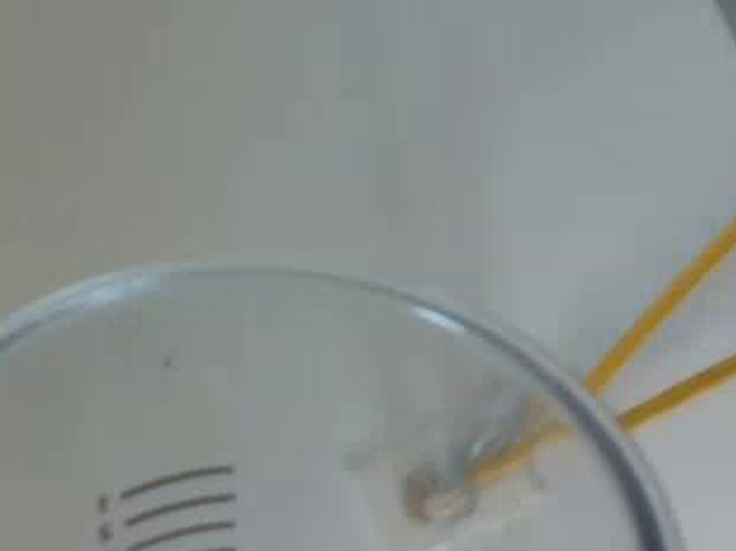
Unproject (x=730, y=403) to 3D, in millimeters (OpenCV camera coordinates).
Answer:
(209, 75, 856)

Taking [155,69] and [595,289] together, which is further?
[595,289]

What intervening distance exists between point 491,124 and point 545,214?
62 millimetres

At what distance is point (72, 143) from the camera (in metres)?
0.731

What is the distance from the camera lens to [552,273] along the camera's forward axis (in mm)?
854

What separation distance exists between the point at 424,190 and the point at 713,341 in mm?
196

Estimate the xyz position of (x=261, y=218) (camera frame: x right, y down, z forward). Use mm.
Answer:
(-57, -30, 764)

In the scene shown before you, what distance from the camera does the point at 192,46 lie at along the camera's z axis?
751mm

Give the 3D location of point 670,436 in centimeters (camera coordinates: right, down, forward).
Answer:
(17.5, 9.4, 85.4)

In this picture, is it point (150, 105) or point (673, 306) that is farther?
point (673, 306)

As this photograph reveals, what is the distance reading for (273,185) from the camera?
76.5cm

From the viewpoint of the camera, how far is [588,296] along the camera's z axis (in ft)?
2.811

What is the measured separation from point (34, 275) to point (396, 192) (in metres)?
0.200

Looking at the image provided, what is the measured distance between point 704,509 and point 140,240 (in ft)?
1.205

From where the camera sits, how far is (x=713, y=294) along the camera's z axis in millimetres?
859

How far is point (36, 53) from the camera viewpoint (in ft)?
2.381

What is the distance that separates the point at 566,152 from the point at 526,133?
1.07 inches

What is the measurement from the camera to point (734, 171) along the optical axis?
0.865 metres

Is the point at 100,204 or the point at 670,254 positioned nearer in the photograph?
the point at 100,204

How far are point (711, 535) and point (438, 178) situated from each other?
0.867ft

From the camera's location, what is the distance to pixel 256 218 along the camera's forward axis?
763mm
